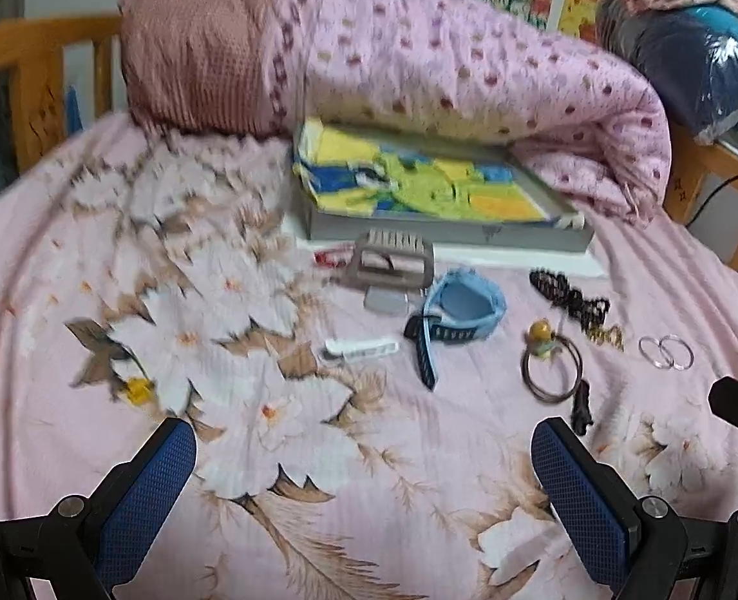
How far would I have to move to get from pixel (145, 174) to pixel (505, 324) in a straight line? (Unit: metres)
0.403
What depth does the camera see pixel (317, 453) at? (Unit: metres)
0.188
What distance separates pixel (145, 174) from the camera? (Unit: metres)
0.380
Is pixel (505, 324) nearer to the point the photo was taken from than pixel (518, 471)? (yes/no)
No
